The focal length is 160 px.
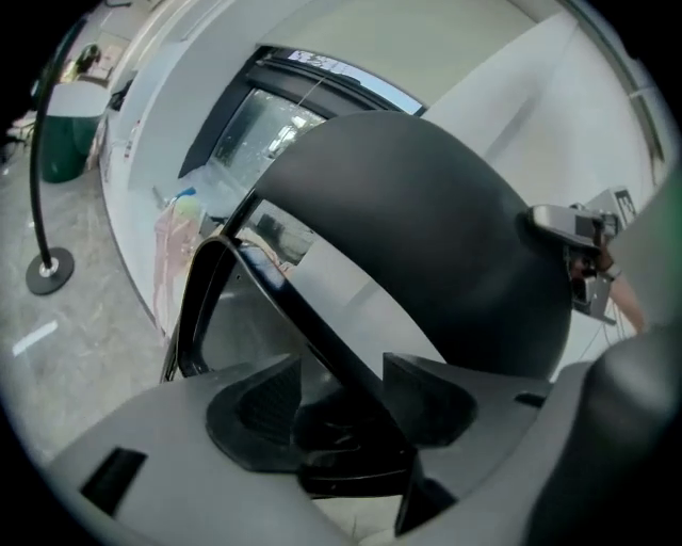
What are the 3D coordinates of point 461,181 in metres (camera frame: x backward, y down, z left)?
(-0.129, -0.094, -0.120)

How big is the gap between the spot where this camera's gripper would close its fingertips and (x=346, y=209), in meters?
0.128

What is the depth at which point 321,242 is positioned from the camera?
0.782ft

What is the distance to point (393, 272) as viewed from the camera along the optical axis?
6.05 inches

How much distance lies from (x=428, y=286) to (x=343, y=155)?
6.40 inches

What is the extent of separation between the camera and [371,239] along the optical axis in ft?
0.511

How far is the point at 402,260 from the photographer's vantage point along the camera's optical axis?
0.151 meters

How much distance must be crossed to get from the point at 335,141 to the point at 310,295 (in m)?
0.217

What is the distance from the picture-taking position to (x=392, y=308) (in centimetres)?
24.6

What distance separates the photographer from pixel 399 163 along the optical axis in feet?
0.458

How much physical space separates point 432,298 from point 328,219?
13.2 centimetres

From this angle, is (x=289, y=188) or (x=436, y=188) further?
(x=289, y=188)

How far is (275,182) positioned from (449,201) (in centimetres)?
19.1

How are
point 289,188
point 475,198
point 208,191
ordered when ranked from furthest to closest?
point 208,191
point 289,188
point 475,198

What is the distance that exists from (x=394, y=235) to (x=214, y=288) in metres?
0.282

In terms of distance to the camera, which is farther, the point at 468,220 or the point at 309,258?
the point at 309,258

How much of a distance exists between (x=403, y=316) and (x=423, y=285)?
114 millimetres

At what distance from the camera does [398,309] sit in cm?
24.4

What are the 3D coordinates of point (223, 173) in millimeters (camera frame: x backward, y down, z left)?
(-557, -459, 552)

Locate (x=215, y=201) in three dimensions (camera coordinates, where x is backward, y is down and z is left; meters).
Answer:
(-0.491, -0.282, 0.496)

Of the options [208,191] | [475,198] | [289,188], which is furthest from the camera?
[208,191]

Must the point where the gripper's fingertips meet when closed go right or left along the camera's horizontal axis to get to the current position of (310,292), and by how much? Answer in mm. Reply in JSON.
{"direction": "left", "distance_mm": 63}

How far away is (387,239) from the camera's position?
152mm

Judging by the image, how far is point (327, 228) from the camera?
0.164 metres

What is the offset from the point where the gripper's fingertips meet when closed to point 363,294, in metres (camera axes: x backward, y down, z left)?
(-0.137, -0.021, -0.022)
